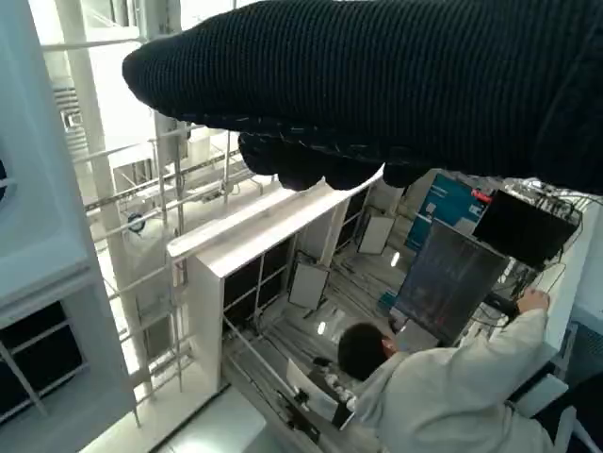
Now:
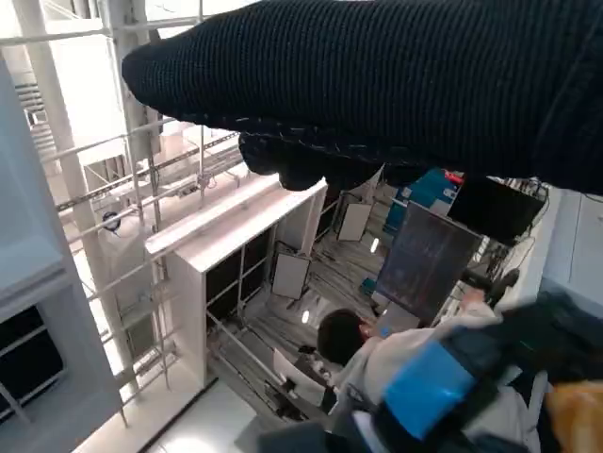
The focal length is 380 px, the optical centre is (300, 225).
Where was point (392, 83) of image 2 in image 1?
on the gripper
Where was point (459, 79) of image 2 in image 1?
on the gripper
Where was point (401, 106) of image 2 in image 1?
on the gripper
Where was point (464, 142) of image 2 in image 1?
on the gripper
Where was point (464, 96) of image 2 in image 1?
on the gripper
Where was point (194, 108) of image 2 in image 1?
on the gripper
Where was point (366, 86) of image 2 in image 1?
on the gripper
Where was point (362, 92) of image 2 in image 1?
on the gripper
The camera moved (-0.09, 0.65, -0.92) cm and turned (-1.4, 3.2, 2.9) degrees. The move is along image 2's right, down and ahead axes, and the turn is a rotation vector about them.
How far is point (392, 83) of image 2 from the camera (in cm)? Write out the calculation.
In image 1: it moves with the camera, so can't triangulate
Depth: about 6.5 cm
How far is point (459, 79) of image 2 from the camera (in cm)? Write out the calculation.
In image 1: it moves with the camera, so can't triangulate
Depth: about 6.0 cm
